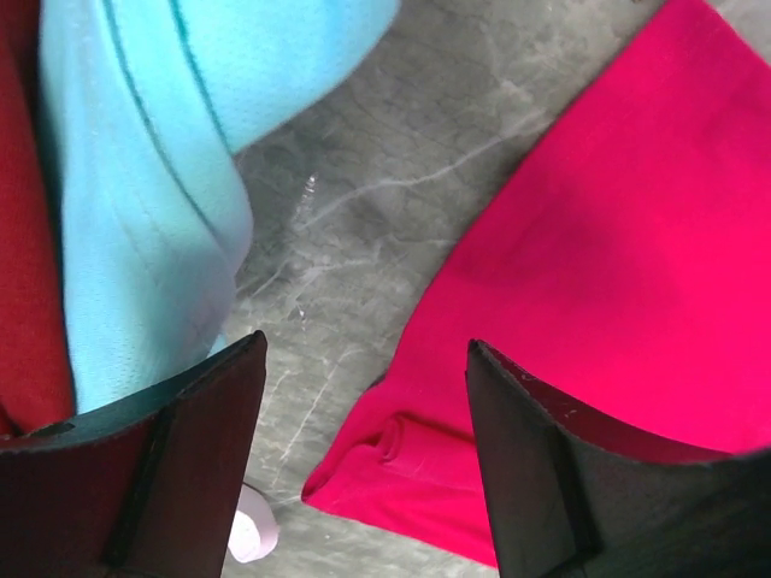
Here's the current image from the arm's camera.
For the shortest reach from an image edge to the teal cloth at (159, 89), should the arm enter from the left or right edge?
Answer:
left
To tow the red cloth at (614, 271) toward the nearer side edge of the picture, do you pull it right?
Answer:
yes
